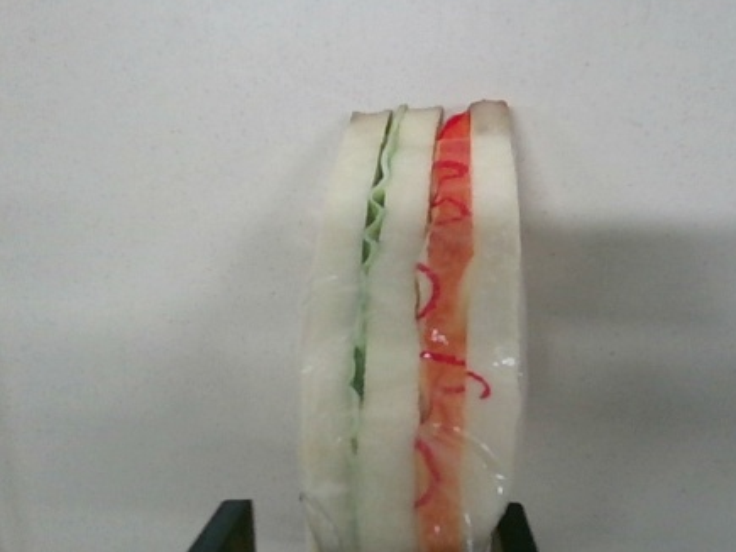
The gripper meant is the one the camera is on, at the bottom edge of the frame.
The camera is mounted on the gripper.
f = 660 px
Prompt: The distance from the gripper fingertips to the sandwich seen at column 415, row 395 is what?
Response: I estimate 1.6 in.

